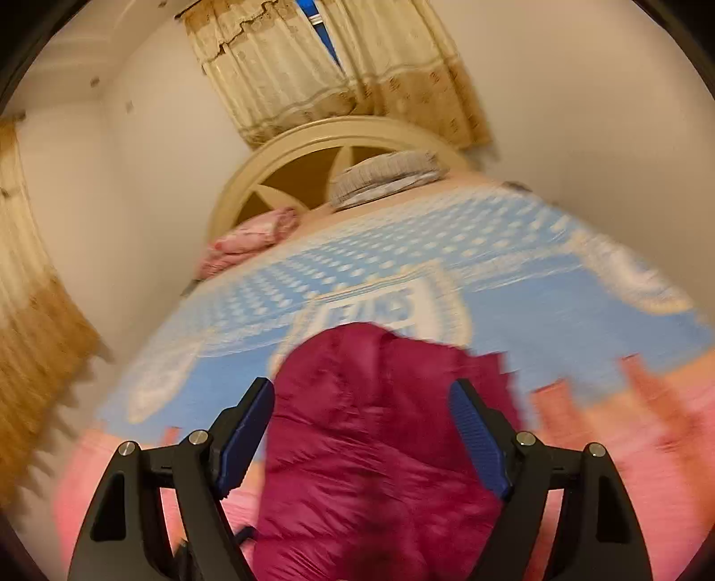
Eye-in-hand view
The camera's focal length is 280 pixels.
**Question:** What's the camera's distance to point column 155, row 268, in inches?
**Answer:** The camera is 71.2 in from point column 155, row 268.

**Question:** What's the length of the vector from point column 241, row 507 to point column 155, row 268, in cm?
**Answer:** The distance is about 227.8 cm.

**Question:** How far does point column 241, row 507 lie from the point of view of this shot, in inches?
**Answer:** The camera is 9.6 in from point column 241, row 507.

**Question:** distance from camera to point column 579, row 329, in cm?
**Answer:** Maybe 26.9 cm.

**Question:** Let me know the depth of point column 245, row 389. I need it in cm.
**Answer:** The camera is 43.6 cm from point column 245, row 389.

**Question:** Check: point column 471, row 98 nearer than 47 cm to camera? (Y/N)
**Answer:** N

